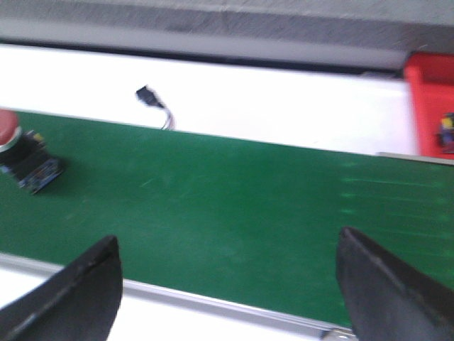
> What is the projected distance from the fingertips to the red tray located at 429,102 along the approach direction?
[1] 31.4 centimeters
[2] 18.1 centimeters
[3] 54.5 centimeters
1
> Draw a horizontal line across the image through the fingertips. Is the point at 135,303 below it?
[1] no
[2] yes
2
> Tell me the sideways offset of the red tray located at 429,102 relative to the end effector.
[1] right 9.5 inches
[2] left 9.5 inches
1
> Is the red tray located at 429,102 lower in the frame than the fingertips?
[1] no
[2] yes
1
